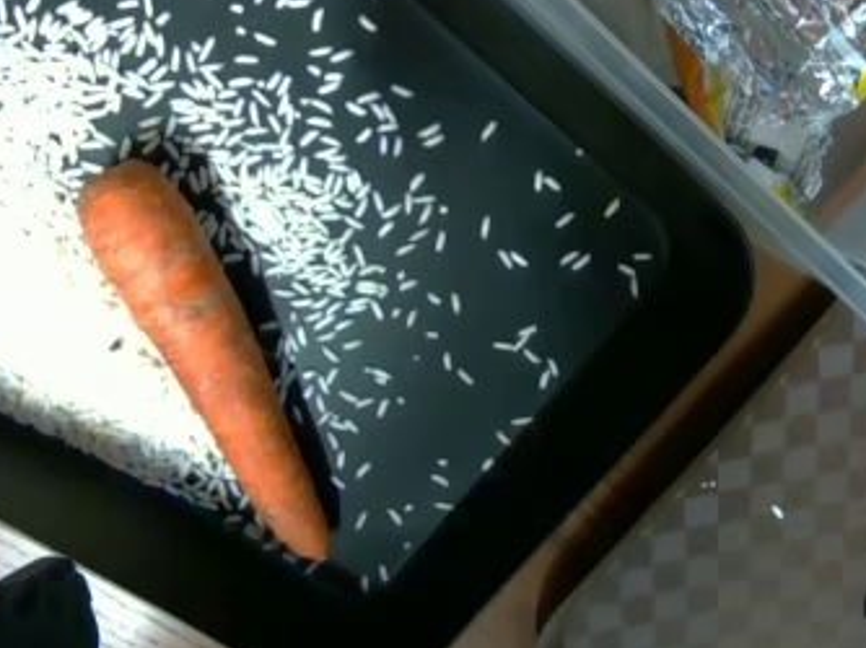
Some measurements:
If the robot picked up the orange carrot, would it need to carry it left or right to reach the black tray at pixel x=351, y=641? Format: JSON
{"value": "right"}

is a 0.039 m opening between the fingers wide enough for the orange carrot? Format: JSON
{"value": true}

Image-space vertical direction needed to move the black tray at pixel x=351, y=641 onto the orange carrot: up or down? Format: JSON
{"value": "up"}

